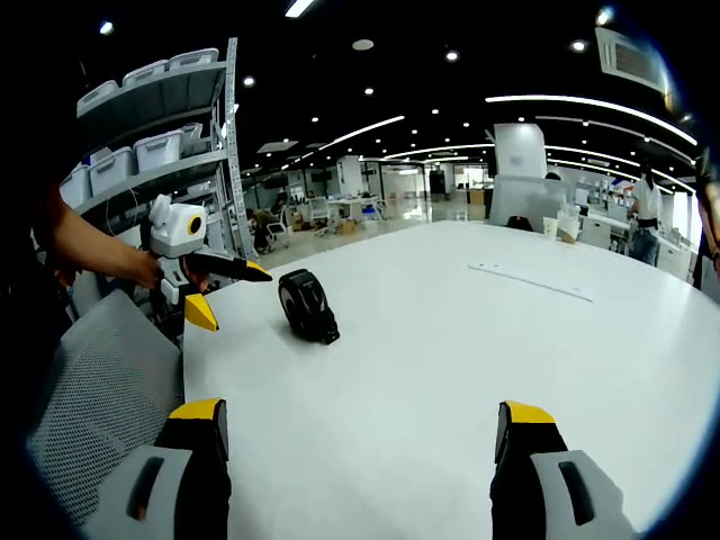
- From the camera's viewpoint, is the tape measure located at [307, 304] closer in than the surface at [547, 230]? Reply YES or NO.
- YES
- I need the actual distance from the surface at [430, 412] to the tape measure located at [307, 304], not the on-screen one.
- 193 mm
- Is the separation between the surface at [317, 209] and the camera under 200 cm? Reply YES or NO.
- NO
